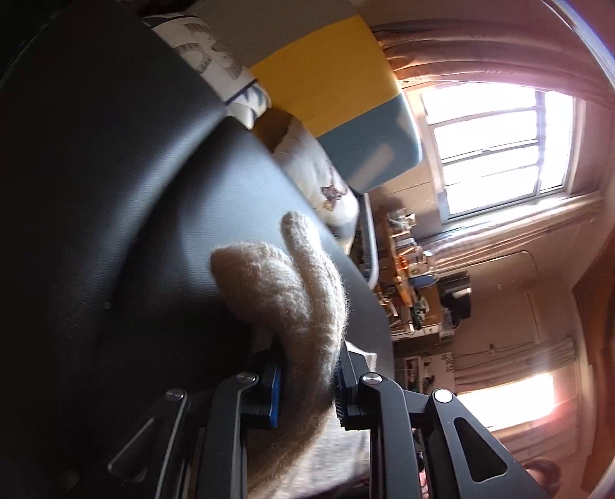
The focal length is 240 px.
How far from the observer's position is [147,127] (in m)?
0.147

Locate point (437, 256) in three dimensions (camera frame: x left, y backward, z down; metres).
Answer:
(-0.884, -1.421, -0.083)

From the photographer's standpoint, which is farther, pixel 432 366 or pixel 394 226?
pixel 432 366

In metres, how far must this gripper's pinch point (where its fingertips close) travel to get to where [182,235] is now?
0.128

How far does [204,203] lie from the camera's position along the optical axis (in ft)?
0.661

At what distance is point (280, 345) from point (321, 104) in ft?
2.590

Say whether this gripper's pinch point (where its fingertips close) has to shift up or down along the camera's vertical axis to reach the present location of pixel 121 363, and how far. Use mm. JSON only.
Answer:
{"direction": "down", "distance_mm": 24}

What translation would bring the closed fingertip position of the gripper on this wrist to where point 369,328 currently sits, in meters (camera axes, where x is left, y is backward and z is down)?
(-0.155, -0.422, 0.111)

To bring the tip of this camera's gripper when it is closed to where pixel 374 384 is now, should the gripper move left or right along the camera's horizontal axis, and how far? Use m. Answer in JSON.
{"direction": "right", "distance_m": 0.022}

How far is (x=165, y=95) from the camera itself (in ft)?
0.529

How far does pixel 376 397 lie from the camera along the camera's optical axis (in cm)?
6.4

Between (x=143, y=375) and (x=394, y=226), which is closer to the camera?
(x=143, y=375)

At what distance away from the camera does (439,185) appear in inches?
47.48

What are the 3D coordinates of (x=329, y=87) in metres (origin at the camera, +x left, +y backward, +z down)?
(-0.073, -0.588, -0.579)

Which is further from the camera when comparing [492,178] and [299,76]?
[492,178]

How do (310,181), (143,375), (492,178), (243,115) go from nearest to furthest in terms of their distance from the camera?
(143,375) → (243,115) → (310,181) → (492,178)

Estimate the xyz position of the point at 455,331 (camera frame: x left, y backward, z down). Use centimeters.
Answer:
(-168.6, -223.2, 70.8)

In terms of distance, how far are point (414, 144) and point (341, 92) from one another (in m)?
0.376

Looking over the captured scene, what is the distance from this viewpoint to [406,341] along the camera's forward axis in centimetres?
239.3

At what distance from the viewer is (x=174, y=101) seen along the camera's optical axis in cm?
17.2

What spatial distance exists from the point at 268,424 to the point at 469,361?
2.843 m

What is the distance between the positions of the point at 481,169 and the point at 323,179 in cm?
114.9

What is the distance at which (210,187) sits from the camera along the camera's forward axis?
211 mm

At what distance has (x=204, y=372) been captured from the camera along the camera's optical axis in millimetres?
158

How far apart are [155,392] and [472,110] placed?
1476mm

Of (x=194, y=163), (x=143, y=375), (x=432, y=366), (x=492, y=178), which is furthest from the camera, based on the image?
(x=432, y=366)

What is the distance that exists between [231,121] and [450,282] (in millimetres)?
2383
